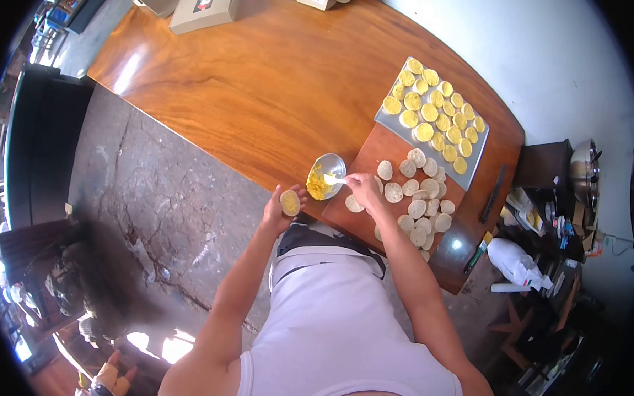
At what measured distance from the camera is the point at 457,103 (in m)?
0.67

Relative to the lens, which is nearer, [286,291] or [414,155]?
[286,291]

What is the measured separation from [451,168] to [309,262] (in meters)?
0.60

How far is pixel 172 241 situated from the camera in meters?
1.43

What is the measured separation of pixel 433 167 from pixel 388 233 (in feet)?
1.15

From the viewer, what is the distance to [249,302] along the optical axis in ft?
1.36

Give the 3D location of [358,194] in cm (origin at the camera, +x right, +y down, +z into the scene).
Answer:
(10.1, -0.9, 52.4)

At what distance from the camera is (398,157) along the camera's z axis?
0.65m

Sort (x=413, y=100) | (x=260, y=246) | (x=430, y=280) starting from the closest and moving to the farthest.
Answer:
(x=430, y=280)
(x=260, y=246)
(x=413, y=100)

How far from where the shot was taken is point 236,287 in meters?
0.40

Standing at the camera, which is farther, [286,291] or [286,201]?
[286,201]

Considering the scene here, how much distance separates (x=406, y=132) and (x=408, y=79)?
7.83 inches

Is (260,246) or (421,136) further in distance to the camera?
(421,136)

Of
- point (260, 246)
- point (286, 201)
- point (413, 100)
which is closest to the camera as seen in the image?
point (260, 246)

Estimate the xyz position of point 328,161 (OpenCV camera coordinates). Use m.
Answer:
(0.036, -0.111, 0.668)

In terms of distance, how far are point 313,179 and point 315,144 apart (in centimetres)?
10.7

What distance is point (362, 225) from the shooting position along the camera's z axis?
2.113ft

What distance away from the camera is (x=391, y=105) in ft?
2.13

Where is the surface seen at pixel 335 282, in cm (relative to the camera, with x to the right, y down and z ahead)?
(3.3, 15.0, 37.1)

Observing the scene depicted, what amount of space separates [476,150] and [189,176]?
66.96 inches

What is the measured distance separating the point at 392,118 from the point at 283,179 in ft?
1.35

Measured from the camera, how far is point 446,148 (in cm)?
67.3

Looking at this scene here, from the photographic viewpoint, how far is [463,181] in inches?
26.91
